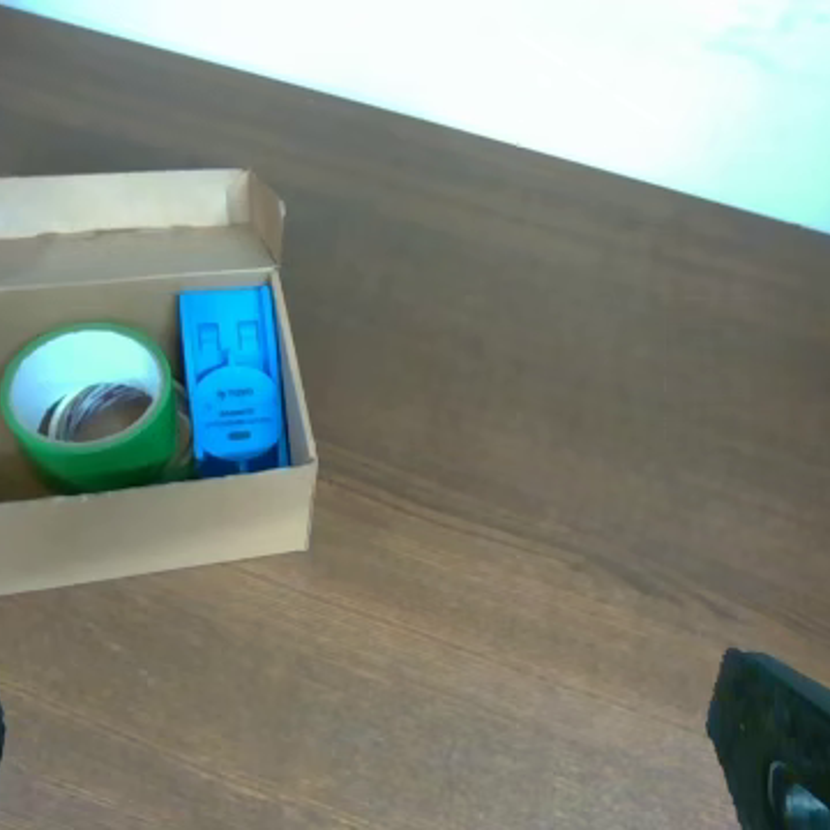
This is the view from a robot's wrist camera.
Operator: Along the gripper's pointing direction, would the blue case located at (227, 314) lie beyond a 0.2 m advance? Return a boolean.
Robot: True
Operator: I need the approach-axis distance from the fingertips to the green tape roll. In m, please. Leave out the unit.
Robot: 0.35
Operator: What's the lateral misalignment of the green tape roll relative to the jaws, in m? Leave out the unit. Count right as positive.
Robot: -0.17
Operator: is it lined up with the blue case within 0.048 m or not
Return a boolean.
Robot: False
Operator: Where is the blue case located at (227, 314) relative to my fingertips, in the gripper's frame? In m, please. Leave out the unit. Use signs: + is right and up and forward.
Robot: -0.08, -0.06, 0.35
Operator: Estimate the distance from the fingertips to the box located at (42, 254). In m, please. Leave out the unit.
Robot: 0.42
